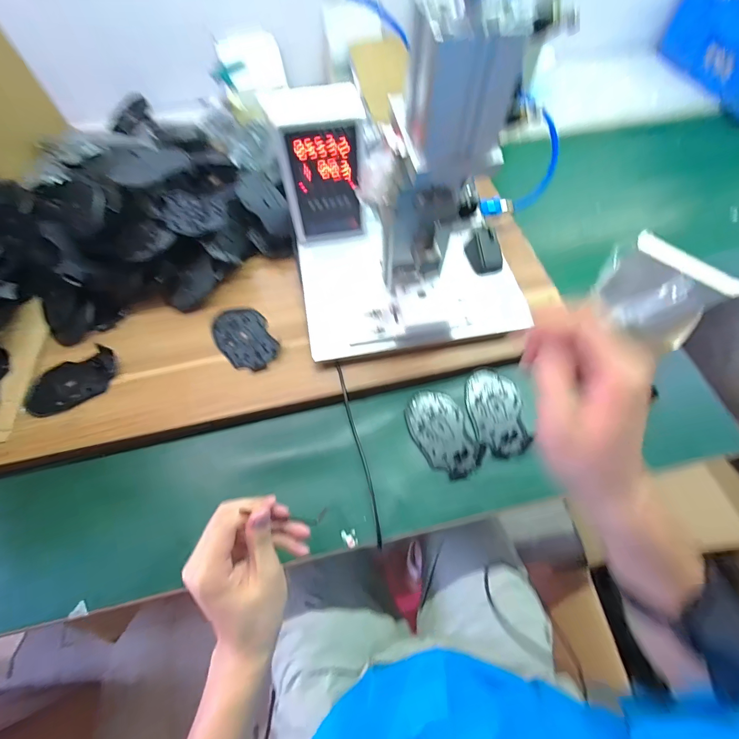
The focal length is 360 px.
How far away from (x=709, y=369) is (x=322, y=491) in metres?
1.439

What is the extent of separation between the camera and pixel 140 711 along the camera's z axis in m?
0.976

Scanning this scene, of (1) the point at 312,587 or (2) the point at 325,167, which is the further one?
(1) the point at 312,587

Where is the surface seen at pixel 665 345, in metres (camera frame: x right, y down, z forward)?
(0.381, -0.031, 0.465)

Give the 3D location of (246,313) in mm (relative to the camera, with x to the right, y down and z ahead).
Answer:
(-181, -83, 532)

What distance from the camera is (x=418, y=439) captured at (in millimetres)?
469

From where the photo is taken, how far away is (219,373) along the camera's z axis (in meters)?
0.493

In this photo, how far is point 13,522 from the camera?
0.424 m

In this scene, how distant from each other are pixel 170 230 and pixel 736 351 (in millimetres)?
1517

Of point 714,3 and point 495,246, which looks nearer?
point 495,246

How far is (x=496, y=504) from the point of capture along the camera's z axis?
1.451ft

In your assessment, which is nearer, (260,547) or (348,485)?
(260,547)

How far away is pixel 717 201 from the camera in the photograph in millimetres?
1095

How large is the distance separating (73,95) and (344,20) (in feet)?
2.360

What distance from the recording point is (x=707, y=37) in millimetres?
830

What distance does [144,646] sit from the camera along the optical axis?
40.60 inches

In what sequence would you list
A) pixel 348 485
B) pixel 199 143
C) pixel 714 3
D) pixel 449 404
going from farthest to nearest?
1. pixel 714 3
2. pixel 199 143
3. pixel 449 404
4. pixel 348 485

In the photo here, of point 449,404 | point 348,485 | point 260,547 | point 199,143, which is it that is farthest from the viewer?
point 199,143

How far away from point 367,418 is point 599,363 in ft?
0.975

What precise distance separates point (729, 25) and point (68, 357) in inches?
56.46

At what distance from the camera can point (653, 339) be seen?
0.471 meters

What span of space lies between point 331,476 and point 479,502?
0.605ft

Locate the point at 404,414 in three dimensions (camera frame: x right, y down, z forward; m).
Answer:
(0.047, 0.061, 0.482)
